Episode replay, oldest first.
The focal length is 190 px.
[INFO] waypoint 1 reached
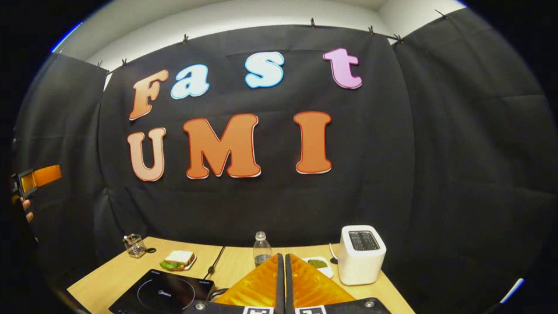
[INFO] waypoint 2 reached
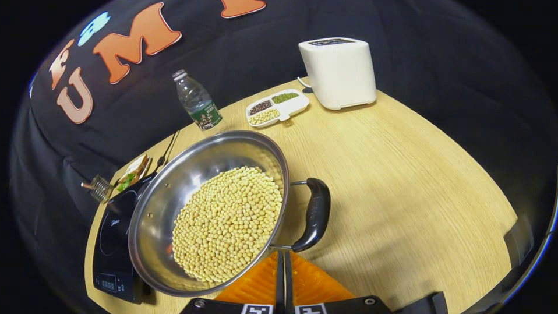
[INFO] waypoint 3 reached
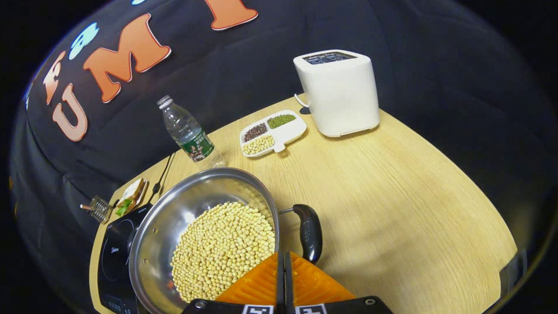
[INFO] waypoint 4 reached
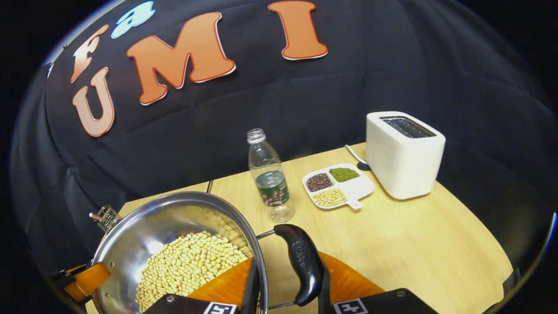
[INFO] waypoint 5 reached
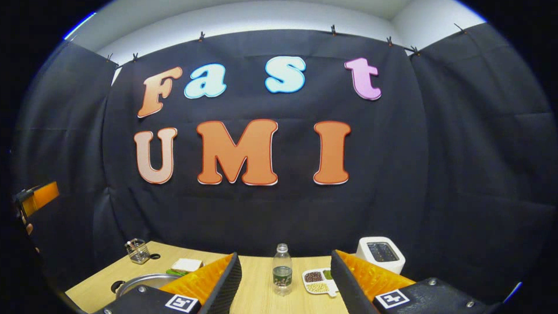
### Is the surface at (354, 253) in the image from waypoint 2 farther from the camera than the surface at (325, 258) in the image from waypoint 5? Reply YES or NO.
NO.

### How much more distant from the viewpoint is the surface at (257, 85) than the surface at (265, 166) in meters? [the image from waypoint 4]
0.220 metres.

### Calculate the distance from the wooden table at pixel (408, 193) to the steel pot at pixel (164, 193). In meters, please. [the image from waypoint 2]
0.381 metres.

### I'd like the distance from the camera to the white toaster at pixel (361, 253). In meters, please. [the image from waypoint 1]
0.413 metres.

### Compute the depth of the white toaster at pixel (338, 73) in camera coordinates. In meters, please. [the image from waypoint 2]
0.299 metres.

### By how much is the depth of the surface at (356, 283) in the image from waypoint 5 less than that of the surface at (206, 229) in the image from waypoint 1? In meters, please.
0.709 metres.

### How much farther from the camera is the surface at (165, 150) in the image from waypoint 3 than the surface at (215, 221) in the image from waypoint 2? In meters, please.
0.408 metres.

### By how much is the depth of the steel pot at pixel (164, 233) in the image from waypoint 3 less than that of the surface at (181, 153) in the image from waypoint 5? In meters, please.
0.481 metres.

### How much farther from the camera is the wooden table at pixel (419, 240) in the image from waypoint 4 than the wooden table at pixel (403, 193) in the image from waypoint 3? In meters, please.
0.034 metres.

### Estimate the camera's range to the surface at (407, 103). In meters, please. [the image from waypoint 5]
0.767 metres.

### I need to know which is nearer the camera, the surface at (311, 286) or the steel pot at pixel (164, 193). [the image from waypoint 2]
The surface at (311, 286).

